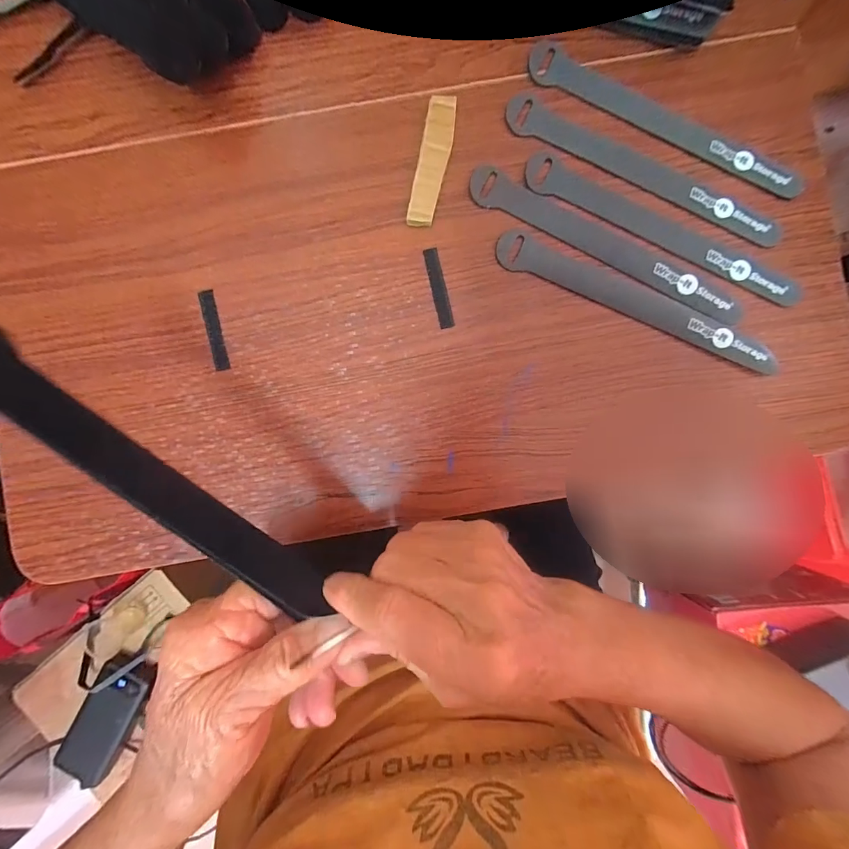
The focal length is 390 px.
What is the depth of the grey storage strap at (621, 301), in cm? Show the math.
Opposite edges: (495, 244), (776, 360)
True size ≈ 20.2 cm
Size in pixels = √((776 − 495)² + (360 − 244)²) = 304 px
Depth = focal length × true size / size in pixels = 390 × 20.2 / 304 = 25.9 cm
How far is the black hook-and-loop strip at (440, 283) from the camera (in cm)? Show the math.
Opposite edges: (428, 248), (448, 328)
True size ≈ 5.6 cm
Size in pixels = √((448 − 428)² + (328 − 248)²) = 82 px
Depth = focal length × true size / size in pixels = 390 × 5.6 / 82 = 26.6 cm
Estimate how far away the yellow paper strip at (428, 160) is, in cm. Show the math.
Opposite edges: (446, 95), (420, 227)
True size ≈ 9.0 cm
Size in pixels = √((446 − 420)² + (227 − 95)²) = 135 px
Depth = focal length × true size / size in pixels = 390 × 9.0 / 135 = 26.0 cm
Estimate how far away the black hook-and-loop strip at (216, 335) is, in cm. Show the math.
Opposite edges: (204, 290), (223, 371)
True size ≈ 5.6 cm
Size in pixels = √((223 − 204)² + (371 − 290)²) = 83 px
Depth = focal length × true size / size in pixels = 390 × 5.6 / 83 = 26.3 cm
